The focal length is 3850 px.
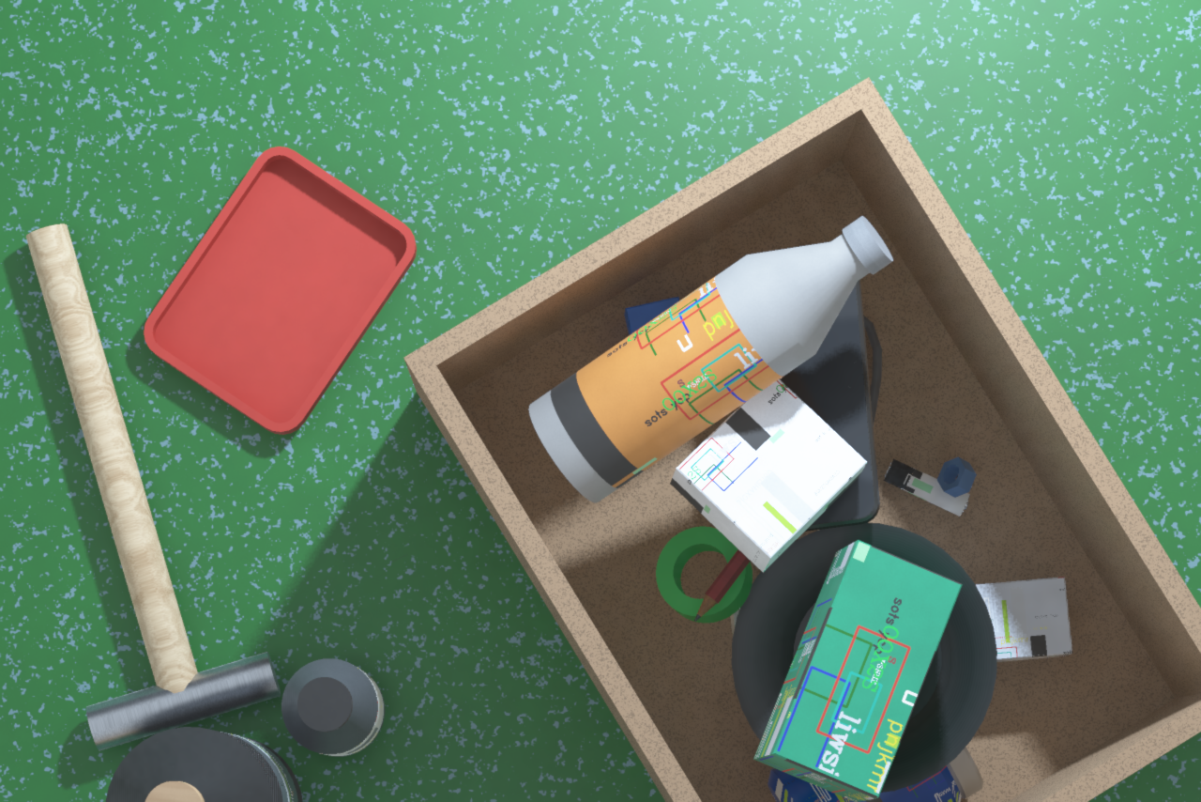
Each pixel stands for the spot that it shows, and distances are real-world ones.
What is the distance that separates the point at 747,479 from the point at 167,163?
1.387 feet

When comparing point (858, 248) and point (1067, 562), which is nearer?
point (858, 248)

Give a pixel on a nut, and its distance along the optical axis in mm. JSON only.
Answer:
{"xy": [951, 474], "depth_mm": 2254}

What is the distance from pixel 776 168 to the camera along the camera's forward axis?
2.155 m

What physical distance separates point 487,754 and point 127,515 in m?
0.253

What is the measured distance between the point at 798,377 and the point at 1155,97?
301 millimetres

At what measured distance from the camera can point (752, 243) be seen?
7.494 ft

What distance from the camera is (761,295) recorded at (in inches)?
82.17

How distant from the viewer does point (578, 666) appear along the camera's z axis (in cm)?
226.0

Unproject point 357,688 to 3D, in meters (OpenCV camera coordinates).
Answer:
(-0.136, 0.161, 2.147)

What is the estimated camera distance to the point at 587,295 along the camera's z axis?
220.2cm

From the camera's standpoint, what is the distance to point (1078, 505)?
2.194 meters

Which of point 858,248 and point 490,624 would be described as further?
point 490,624

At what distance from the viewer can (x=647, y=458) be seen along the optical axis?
2.123 meters

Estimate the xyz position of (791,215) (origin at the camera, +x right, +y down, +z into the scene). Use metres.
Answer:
(0.114, -0.110, 2.286)

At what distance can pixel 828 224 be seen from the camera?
228.6 cm

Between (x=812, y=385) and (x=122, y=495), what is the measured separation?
40.9 cm
